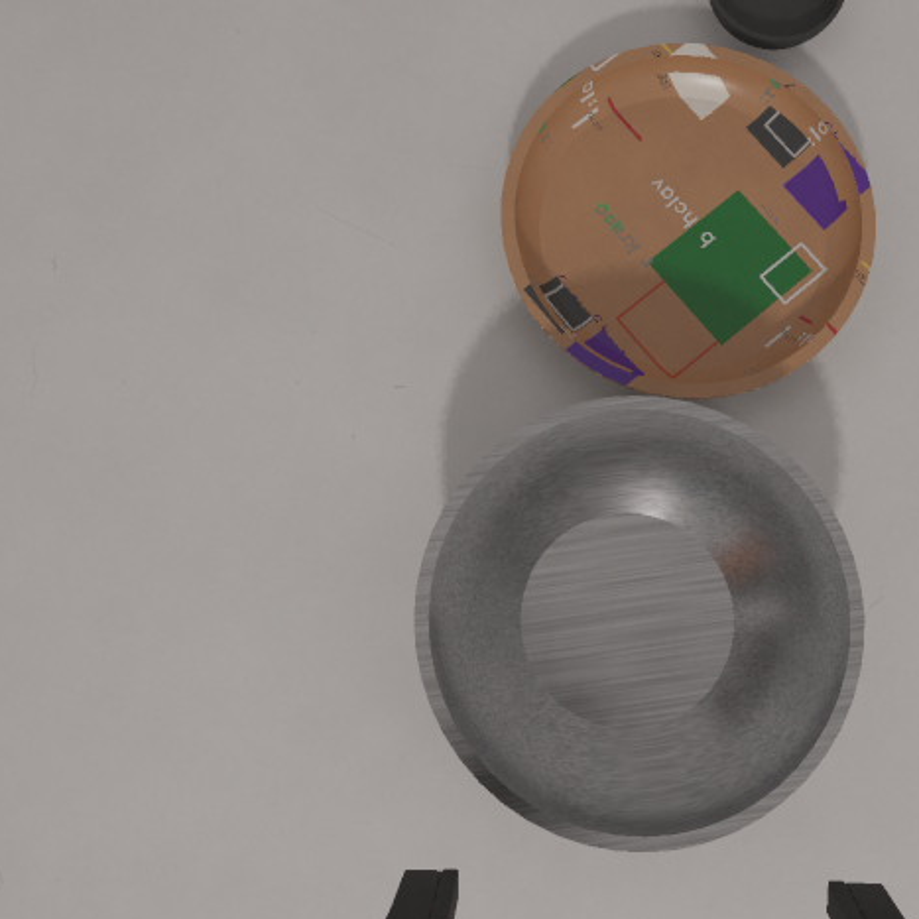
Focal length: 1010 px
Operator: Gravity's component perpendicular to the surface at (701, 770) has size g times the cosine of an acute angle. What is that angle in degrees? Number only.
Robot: 49
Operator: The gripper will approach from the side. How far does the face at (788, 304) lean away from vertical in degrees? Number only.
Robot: 90
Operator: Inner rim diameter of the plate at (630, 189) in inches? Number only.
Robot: 4.8
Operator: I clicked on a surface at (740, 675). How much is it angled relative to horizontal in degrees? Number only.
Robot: 39
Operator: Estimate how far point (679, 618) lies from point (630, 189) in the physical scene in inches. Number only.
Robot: 6.1
